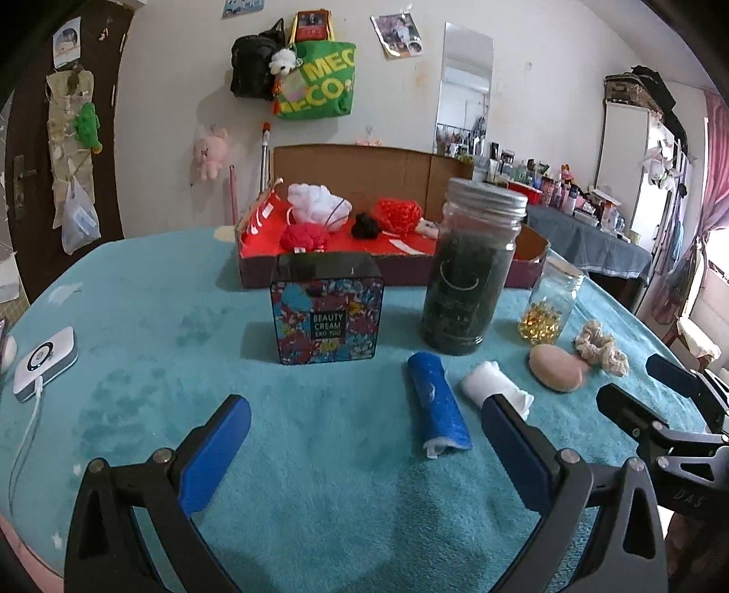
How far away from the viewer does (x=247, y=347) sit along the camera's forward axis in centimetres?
19.8

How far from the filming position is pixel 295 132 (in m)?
1.072

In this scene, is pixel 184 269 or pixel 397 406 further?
pixel 184 269

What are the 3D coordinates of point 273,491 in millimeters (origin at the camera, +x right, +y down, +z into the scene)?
(-45, 86, 112)

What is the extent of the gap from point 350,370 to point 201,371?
108mm

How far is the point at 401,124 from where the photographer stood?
3.665ft

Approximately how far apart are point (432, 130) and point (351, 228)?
1115 millimetres

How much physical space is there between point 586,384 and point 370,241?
328 millimetres

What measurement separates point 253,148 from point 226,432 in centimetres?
138.4

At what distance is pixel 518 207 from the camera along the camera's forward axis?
5.79 inches

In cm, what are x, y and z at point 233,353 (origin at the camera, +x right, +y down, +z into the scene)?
(-9.8, 2.7, 19.0)

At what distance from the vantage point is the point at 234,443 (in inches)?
3.56

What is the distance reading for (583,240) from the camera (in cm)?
82.5

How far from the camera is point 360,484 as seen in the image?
0.122m

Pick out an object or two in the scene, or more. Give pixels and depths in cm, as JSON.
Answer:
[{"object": "table", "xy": [319, 456], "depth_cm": 13.3}, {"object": "dark jar", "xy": [469, 269], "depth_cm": 17.3}]

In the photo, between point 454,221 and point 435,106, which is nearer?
point 454,221

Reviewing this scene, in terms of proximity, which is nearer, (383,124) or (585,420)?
(585,420)

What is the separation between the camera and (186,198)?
1.137 m
